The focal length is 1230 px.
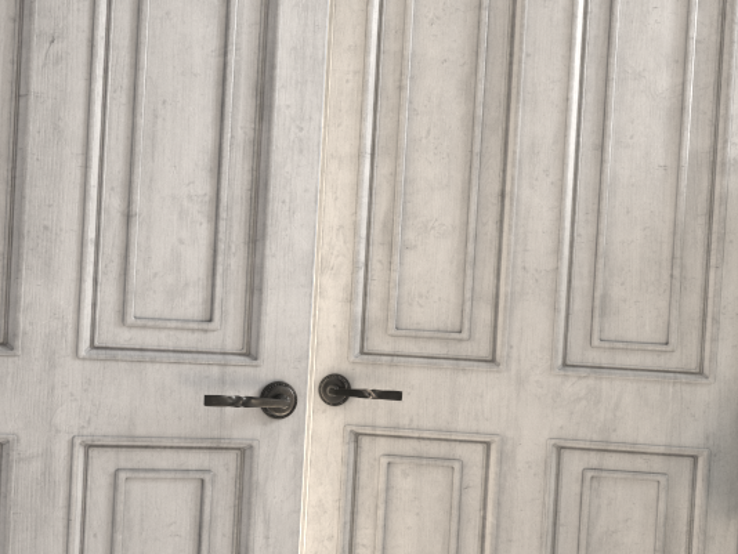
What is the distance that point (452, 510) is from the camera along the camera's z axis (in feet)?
9.72

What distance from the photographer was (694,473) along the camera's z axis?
115 inches

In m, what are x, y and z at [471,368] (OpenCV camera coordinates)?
(0.25, 0.22, 2.96)

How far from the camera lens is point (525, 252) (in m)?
2.96

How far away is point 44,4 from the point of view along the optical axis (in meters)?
2.42

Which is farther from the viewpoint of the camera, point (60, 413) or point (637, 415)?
point (637, 415)

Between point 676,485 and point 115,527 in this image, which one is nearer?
point 115,527

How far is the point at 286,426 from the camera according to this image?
257 cm

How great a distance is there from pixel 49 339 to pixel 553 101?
4.34 feet

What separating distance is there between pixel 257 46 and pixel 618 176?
947mm

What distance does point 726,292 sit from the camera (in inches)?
115

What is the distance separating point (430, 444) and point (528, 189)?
0.66 meters

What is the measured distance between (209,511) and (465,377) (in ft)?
2.48

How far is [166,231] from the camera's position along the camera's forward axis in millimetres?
2513

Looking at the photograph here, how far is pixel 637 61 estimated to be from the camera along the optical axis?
2.97 meters

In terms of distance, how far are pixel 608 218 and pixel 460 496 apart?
0.76 metres

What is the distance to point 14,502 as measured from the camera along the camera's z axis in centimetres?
239

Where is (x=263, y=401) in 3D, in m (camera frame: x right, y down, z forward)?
(-0.21, 0.25, 2.47)

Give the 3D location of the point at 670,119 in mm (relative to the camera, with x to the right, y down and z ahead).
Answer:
(718, -374, 2959)

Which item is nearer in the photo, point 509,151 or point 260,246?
point 260,246

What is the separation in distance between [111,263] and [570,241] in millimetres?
1122
